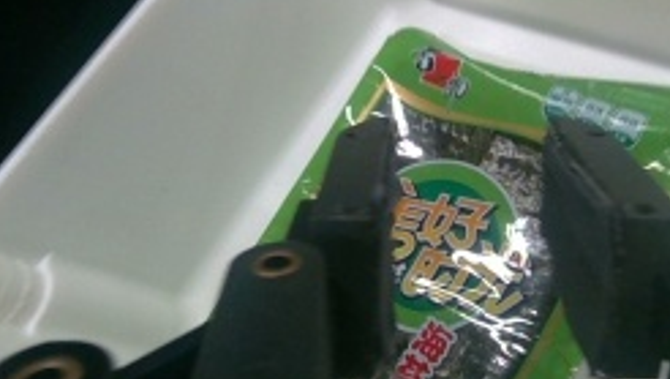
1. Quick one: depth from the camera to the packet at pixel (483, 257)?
0.158 metres
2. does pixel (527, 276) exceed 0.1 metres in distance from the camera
yes
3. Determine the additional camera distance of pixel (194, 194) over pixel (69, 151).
0.032 metres
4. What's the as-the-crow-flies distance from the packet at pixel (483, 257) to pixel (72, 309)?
0.119 metres
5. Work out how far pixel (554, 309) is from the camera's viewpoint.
0.144 metres
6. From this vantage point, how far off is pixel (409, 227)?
0.171 metres
